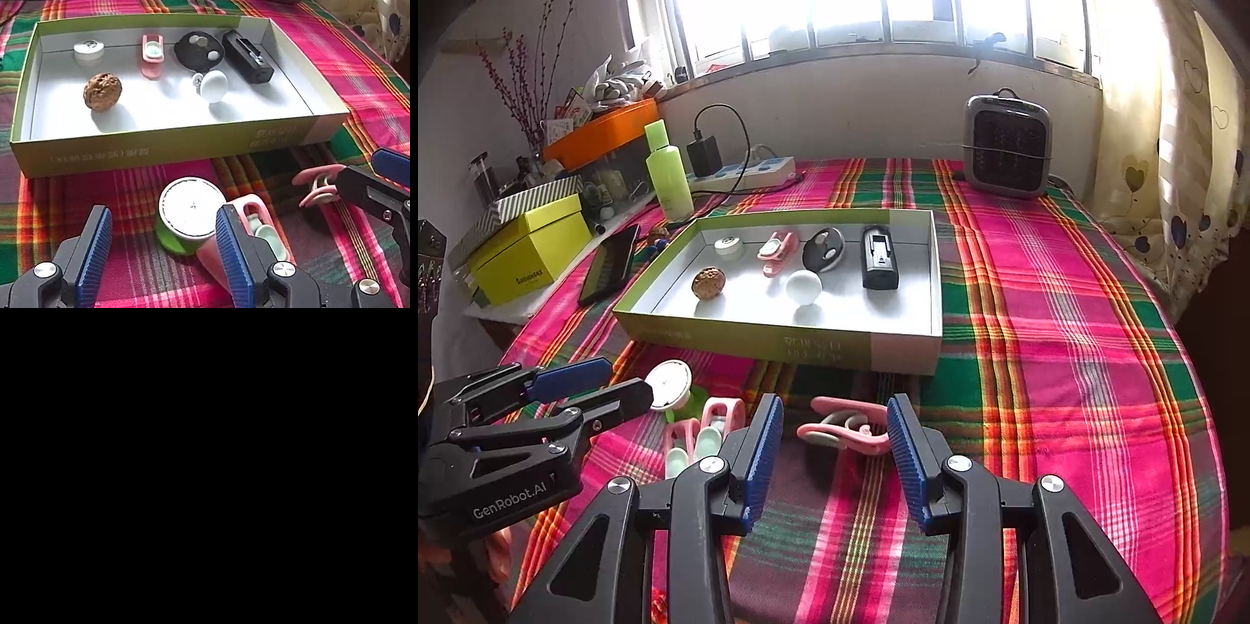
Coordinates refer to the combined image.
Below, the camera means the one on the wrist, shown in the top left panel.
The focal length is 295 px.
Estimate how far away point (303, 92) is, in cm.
25.3
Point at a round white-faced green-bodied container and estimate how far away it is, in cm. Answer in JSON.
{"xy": [191, 213], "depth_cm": 13.8}
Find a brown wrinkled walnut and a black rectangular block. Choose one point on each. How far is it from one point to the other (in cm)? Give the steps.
Brown wrinkled walnut: at (102, 91), depth ≈ 20.3 cm
Black rectangular block: at (247, 55), depth ≈ 25.7 cm
Difference across the image ≈ 12.8 cm
Depth difference = 25.7 - 20.3 = 5.4 cm
Total distance = √(difference across the image² + depth difference²) = √(12.8² + 5.4²) = 13.9 cm
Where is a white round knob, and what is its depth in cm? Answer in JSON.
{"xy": [214, 86], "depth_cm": 22.3}
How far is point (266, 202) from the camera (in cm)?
18.1
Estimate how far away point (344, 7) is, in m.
0.607
